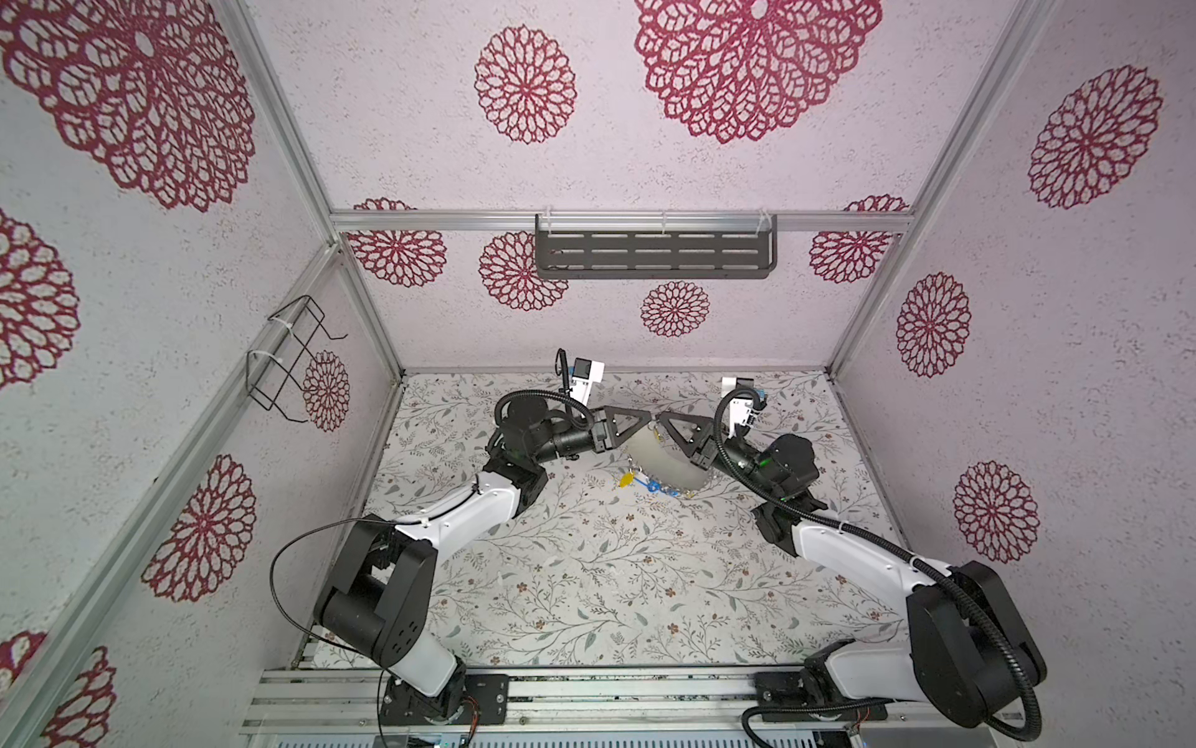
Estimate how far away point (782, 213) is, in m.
0.94
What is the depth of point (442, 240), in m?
1.00
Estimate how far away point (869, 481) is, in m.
1.02
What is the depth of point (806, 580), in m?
0.88
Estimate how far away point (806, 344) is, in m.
1.24
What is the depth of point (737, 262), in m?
0.96
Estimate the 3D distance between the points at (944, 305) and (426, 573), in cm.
102.8
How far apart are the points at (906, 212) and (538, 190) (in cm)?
75.1
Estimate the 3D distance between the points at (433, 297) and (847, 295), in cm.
99.4
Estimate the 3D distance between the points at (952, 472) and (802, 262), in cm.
53.1
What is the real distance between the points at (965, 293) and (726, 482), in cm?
56.7
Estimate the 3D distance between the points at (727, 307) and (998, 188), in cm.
52.3
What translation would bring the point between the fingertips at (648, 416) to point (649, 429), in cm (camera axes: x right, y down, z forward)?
0.1, 2.1, 0.4
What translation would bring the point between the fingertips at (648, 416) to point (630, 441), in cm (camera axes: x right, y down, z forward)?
-3.0, 3.9, -1.8
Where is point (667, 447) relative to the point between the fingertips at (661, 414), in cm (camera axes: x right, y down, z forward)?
0.6, 5.2, -1.9
